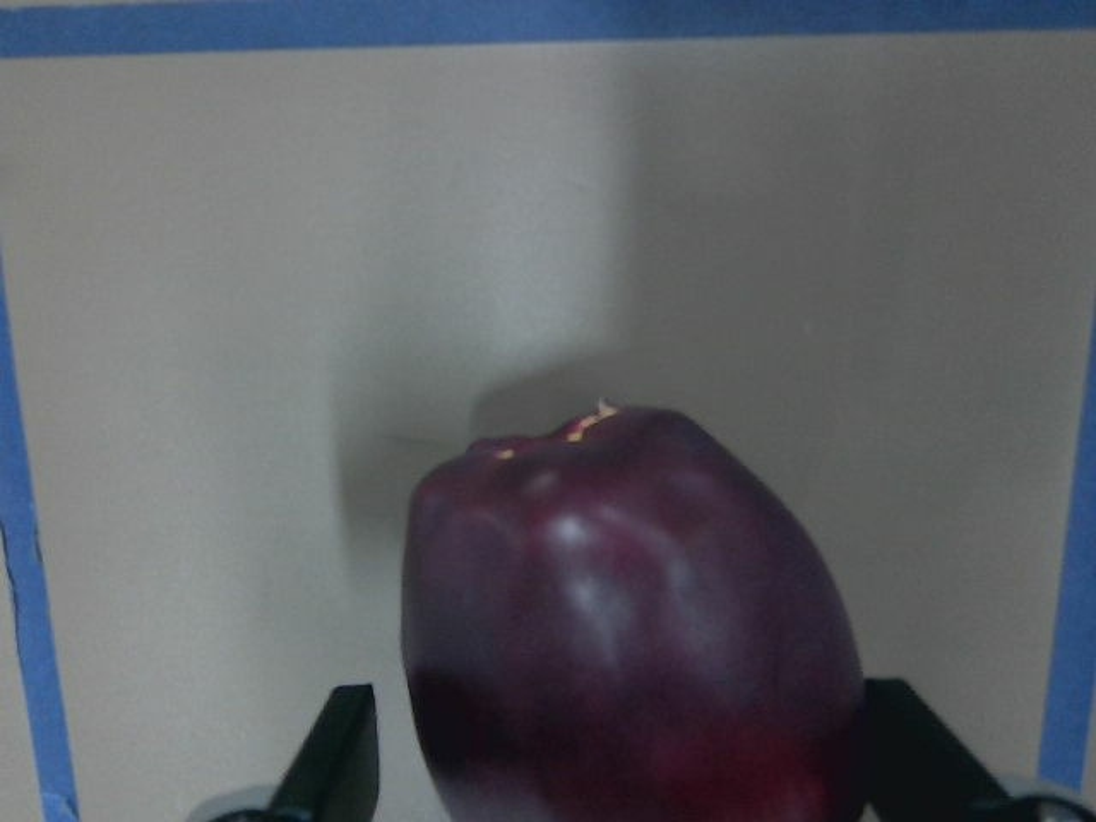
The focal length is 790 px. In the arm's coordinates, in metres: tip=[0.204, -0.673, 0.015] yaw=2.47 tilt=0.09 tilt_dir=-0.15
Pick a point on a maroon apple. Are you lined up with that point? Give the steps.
Maroon apple: at (629, 649)
Going straight down, the gripper lands at: (614, 698)
Gap right in the image ≈ 0.003 m
Gap up in the image ≈ 0.025 m
Image right, in the arm's axes = (cos(yaw), sin(yaw)) = (cos(2.47), sin(2.47)) = (-0.783, 0.622)
Image up, in the arm's axes = (-sin(yaw), cos(yaw)) = (-0.622, -0.783)
Move = gap right × image right + gap up × image up = 0.003 × (-0.783, 0.622) + 0.025 × (-0.622, -0.783) = (-0.018, -0.018) m
New position = tip + move = (0.204, -0.673) + (-0.018, -0.018) = (0.186, -0.691) m
Length of the move = √((-0.018)² + (-0.018)²) = 0.025 m
Lined up (within 0.02 m)? 0.025 ≥ 0.02, so no
